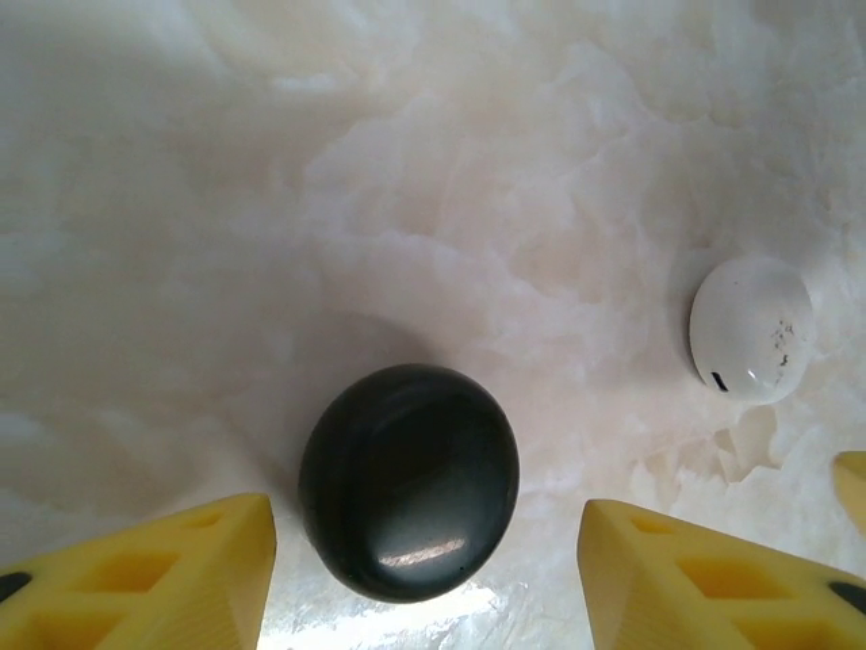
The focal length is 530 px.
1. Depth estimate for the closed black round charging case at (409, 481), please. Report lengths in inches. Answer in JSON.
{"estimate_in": 4.1}
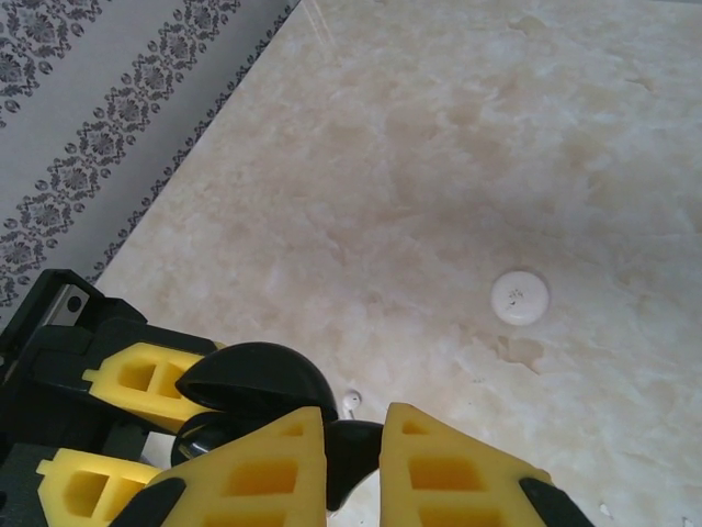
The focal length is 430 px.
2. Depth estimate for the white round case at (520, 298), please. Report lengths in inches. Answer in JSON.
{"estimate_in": 14.8}
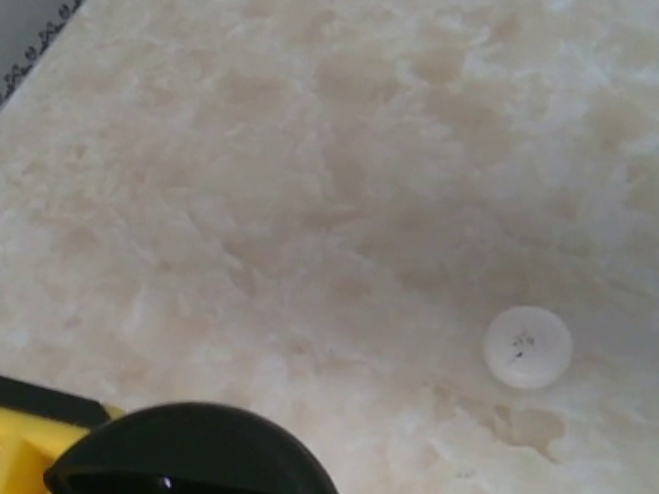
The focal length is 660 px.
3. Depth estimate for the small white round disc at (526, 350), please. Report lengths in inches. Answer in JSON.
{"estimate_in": 14.6}
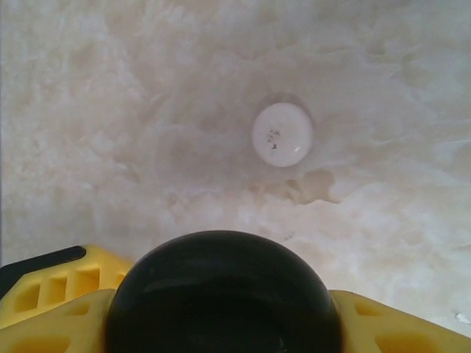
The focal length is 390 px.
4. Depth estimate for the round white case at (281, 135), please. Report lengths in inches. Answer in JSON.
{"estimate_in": 11.4}
